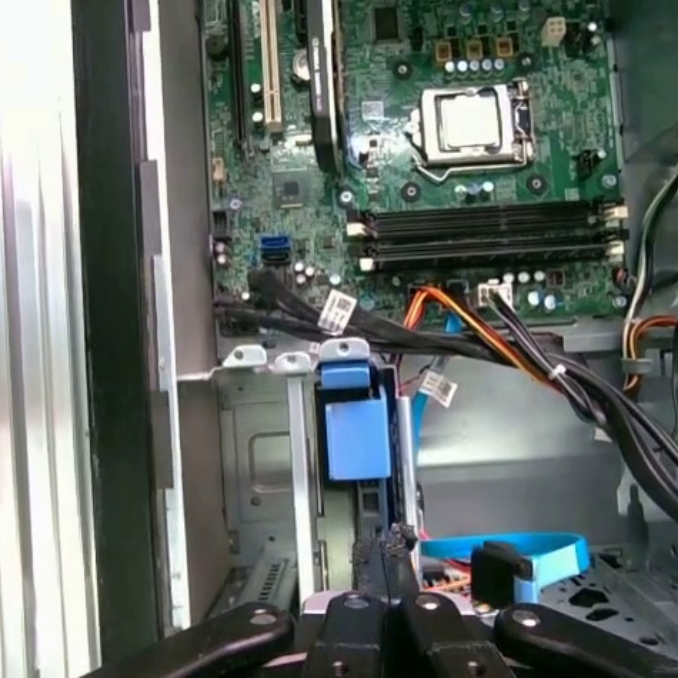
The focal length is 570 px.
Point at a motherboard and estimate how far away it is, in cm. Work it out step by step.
Location: (408, 142)
Edge pixels: (210, 157), (617, 157)
Size in the image = 617 − 210 = 407 px
Physical size ≈ 24.4 cm
Depth = focal length × physical size / size in the image = 570 × 24.4 / 407 = 34.2 cm
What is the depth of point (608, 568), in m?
0.310
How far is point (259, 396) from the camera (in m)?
0.346
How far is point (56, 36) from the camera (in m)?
0.361
